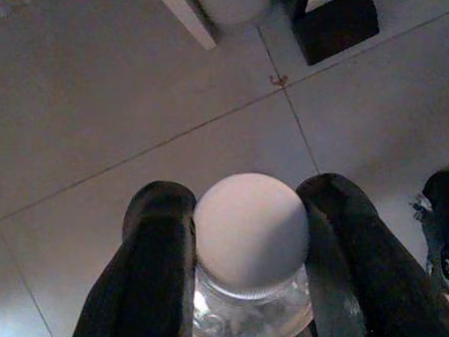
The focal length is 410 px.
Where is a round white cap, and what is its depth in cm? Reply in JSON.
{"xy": [251, 223], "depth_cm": 8.7}
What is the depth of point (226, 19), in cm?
52.5
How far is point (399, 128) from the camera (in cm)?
61.9
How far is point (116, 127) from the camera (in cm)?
66.6
